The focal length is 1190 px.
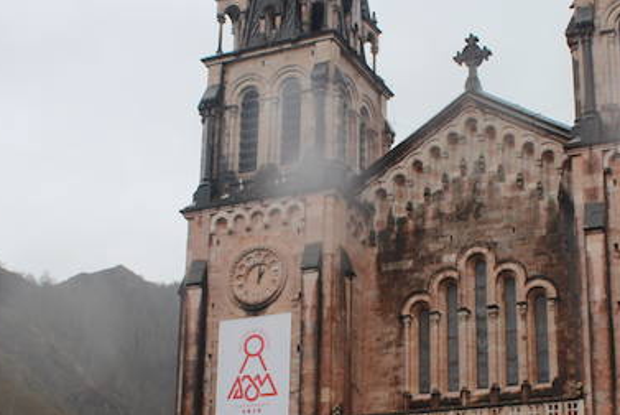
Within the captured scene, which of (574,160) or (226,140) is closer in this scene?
(574,160)

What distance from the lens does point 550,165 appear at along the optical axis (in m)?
34.6

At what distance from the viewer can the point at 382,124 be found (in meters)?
42.1

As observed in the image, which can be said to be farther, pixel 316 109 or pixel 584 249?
pixel 316 109

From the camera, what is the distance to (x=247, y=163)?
3878 cm

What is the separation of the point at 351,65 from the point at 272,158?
446 cm

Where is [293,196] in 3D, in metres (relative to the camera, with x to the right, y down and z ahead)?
(-0.50, -0.31, 36.50)

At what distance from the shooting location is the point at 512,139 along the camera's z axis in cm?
3531

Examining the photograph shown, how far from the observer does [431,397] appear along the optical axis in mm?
33722

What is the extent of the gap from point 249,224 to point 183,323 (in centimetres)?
367

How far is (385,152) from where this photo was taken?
136 feet

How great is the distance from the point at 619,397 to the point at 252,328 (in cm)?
1125

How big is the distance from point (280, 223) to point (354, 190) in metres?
2.53

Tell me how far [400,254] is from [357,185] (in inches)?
108

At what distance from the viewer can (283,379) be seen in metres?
34.3

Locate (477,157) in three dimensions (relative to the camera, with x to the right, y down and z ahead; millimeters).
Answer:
(5035, -1492, 35645)

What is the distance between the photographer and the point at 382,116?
42238mm

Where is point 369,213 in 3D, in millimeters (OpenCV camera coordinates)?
(1836, 188, 36701)

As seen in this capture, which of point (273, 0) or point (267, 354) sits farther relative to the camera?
point (273, 0)

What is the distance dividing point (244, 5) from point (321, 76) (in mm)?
5143

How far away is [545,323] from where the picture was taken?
1309 inches
